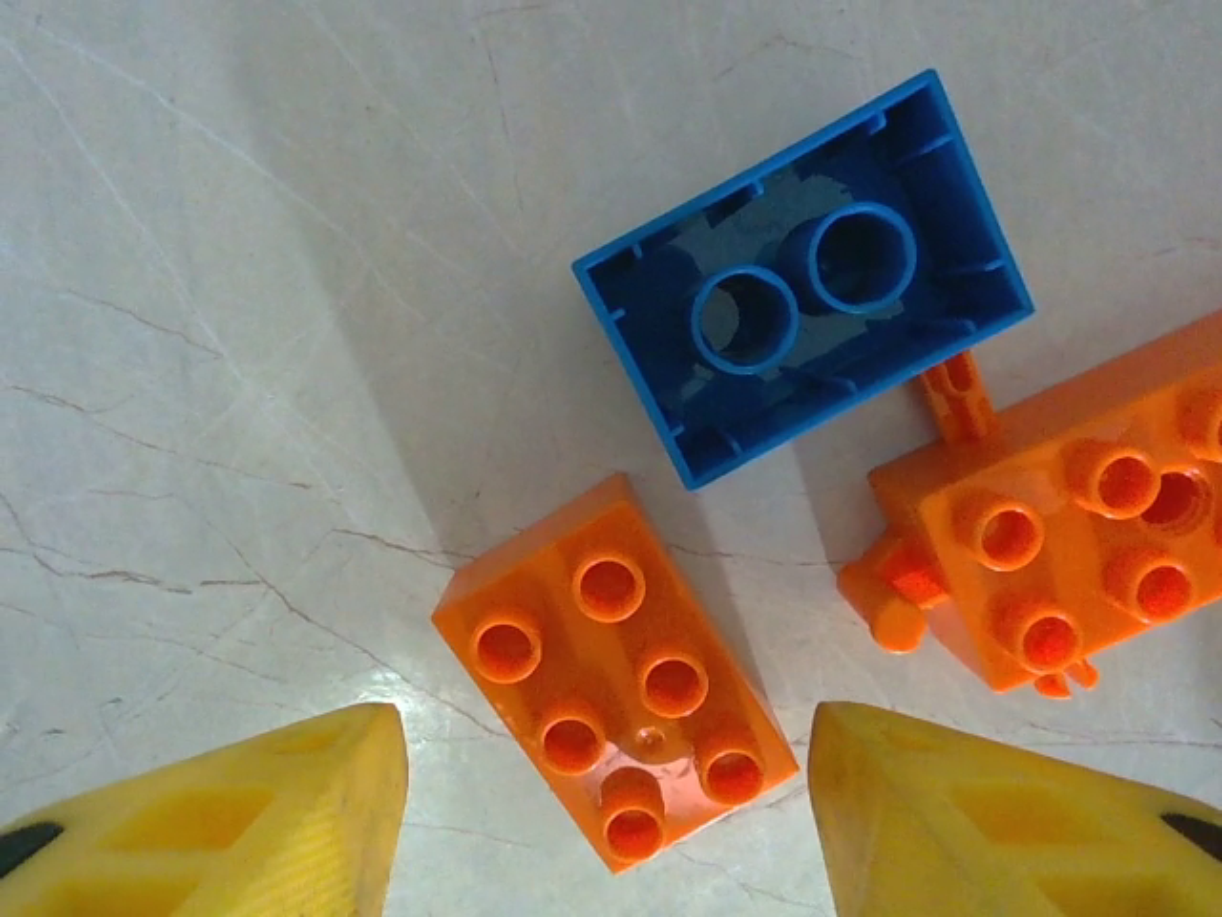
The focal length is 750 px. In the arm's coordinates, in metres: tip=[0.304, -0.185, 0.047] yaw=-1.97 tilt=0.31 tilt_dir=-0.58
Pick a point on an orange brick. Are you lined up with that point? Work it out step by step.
Orange brick: pixel (611, 698)
Going straight down, the gripper lands at: (602, 711)
Error right in the picture ≈ 0.001 m
Error up in the picture ≈ 0.002 m
Picture right, in the arm's axes = (cos(yaw), sin(yaw)) = (cos(-1.97), sin(-1.97)) = (-0.389, -0.921)
Picture up, in the arm's axes = (-sin(yaw), cos(yaw)) = (0.921, -0.389)
Move = error right × picture right + error up × picture up = 0.001 × (-0.389, -0.921) + 0.002 × (0.921, -0.389) = (0.001, -0.002) m
New position = tip + move = (0.304, -0.185) + (0.001, -0.002) = (0.305, -0.187) m
Length of the move = √(0.001² + (-0.002)²) = 0.002 m
Lined up (within 0.02 m)? 0.002 < 0.02, so yes
